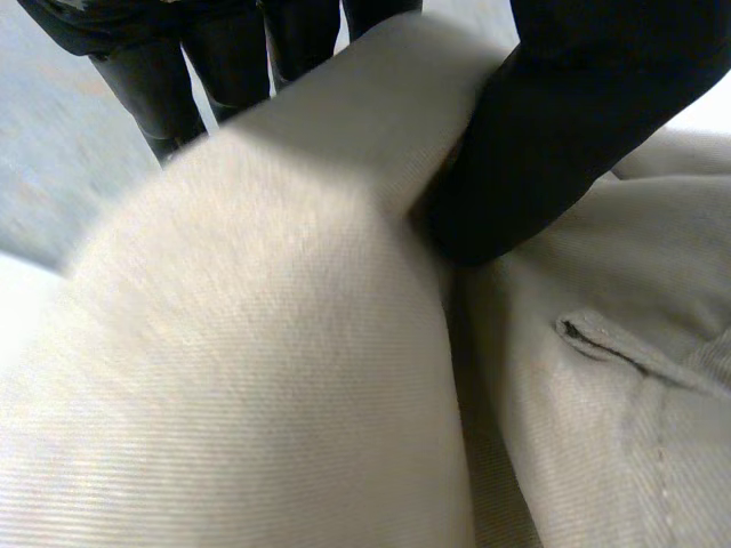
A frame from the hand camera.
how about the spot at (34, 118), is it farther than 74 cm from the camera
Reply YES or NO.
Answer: NO
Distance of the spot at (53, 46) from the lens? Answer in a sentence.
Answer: The depth is 48.2 cm.
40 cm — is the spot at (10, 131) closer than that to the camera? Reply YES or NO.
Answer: NO
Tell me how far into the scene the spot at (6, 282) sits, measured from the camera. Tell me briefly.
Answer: About 49.0 cm.
